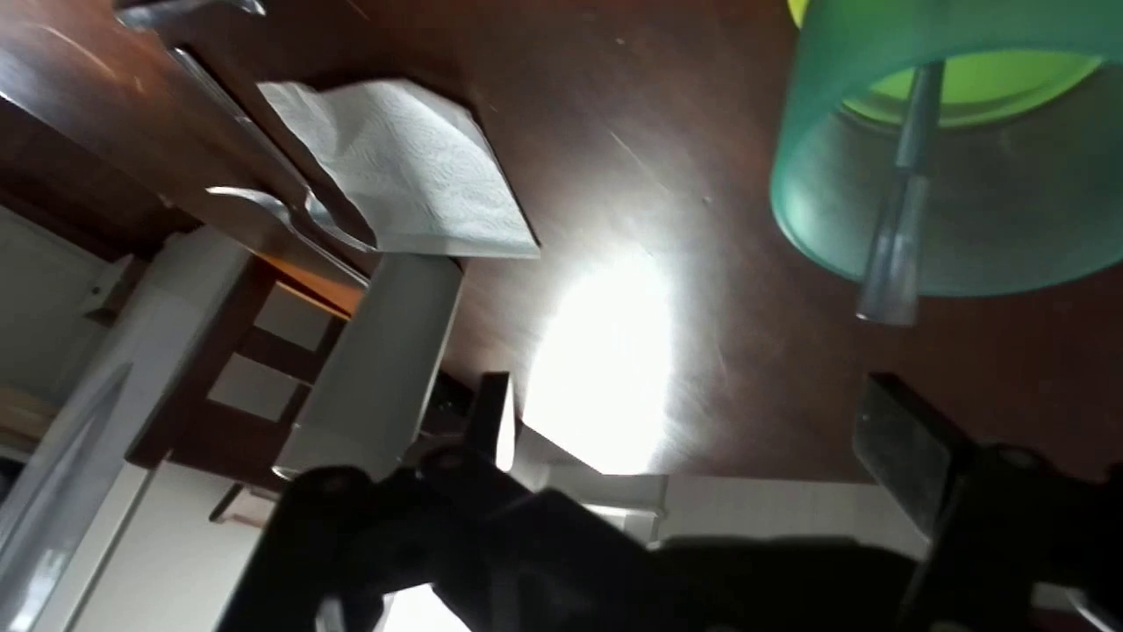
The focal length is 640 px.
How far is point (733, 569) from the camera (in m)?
0.090
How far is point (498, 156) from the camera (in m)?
0.415
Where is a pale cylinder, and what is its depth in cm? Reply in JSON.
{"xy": [378, 369], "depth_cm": 49.4}
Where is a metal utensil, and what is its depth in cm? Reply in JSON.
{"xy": [900, 238], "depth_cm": 19.3}
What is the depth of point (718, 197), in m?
0.398
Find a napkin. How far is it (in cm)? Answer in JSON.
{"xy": [413, 168], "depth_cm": 44.5}
